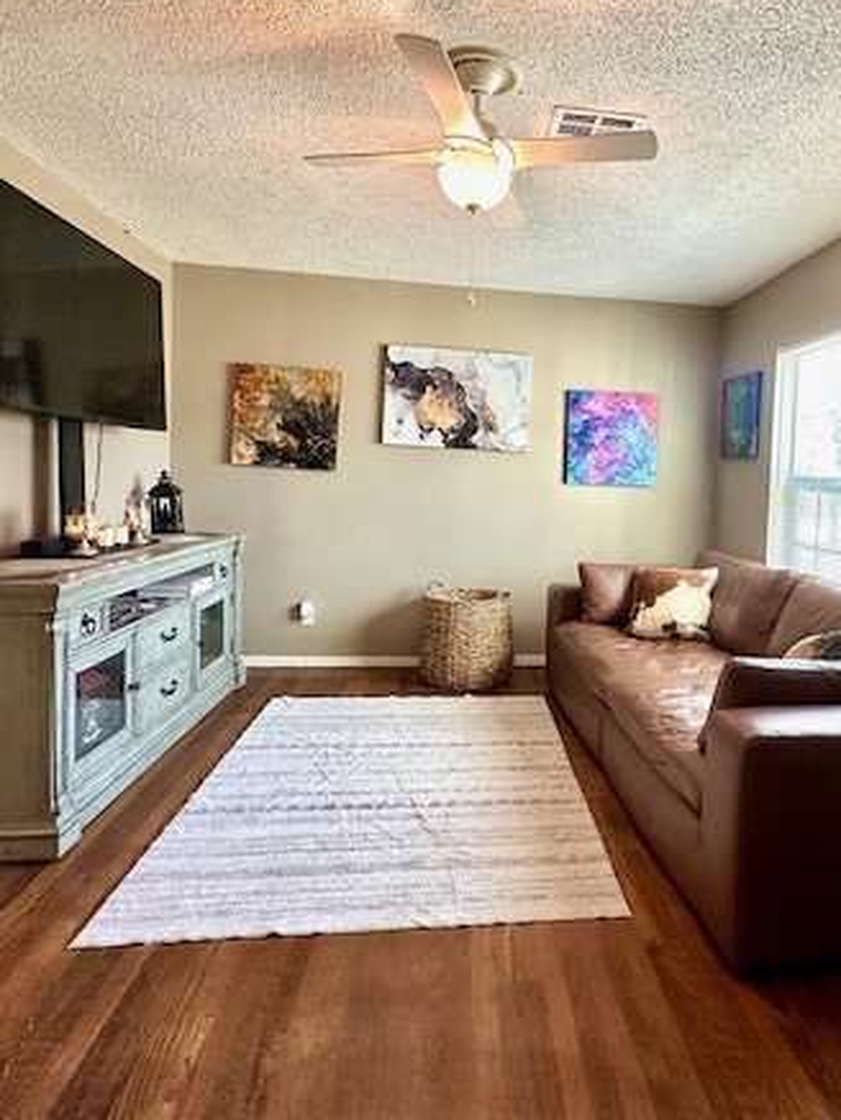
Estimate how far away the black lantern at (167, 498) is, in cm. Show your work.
Opposite edges: (162, 470), (166, 534)
Actual size ≈ 35.1 cm
Size in pixels = √((166 − 162)² + (534 − 470)²) = 64 px
Focal length ≈ 710 px
Depth = focal length × actual size ÷ size in pixels = 710 × 35.1 ÷ 64 = 389.4 cm
